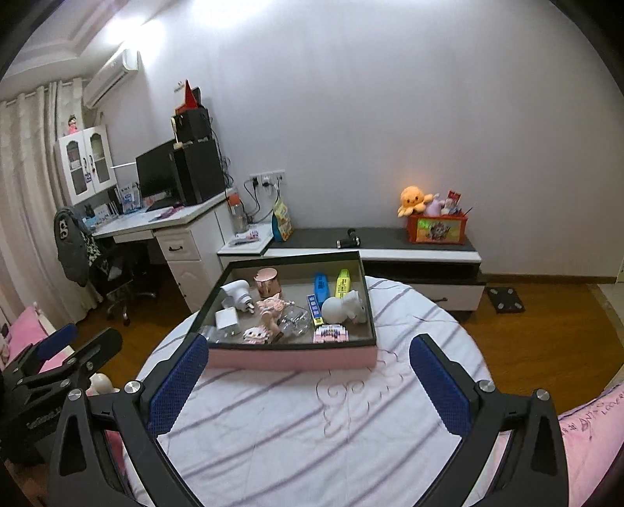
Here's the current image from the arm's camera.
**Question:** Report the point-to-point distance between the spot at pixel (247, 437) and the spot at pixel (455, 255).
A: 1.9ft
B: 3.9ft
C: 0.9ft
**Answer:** B

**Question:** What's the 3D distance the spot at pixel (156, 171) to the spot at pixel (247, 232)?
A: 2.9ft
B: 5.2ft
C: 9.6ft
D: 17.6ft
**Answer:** A

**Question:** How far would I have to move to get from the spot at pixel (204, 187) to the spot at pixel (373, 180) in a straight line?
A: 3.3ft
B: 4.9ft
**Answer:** A

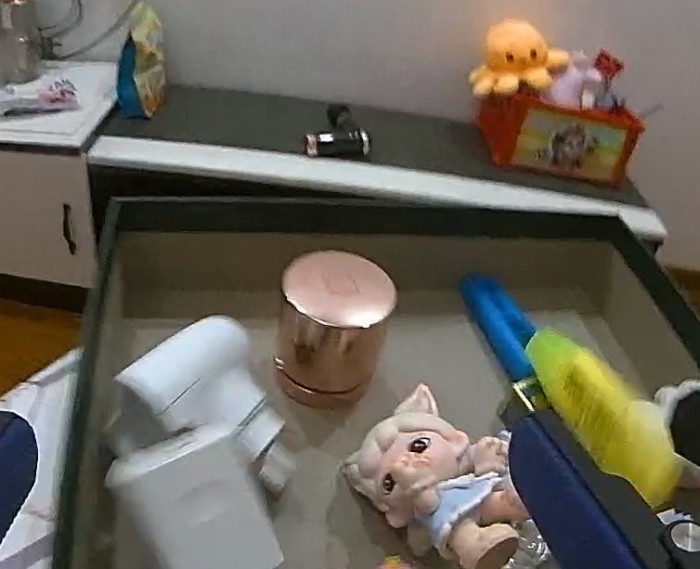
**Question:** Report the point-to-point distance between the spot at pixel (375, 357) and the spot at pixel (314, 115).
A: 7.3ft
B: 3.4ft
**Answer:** B

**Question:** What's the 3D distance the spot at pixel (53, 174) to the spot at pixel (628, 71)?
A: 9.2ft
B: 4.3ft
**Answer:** B

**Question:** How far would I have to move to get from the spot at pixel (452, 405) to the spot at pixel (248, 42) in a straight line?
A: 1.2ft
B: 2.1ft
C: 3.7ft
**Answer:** C

